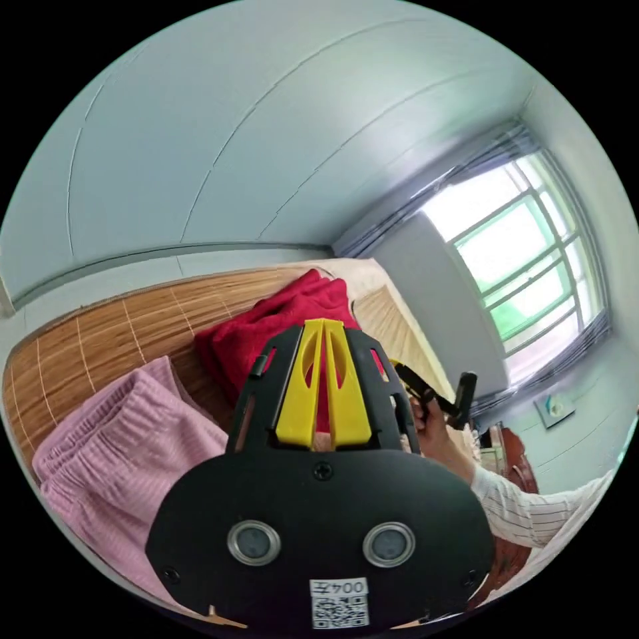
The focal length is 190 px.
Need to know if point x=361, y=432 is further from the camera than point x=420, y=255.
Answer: no
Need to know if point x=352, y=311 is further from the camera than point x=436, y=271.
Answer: no
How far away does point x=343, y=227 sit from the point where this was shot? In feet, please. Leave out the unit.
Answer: 8
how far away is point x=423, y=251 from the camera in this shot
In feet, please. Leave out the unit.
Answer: 7
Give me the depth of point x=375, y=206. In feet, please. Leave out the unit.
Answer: 7
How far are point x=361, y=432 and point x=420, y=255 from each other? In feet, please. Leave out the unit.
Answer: 8
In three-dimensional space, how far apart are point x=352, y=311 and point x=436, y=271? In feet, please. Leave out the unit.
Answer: 6
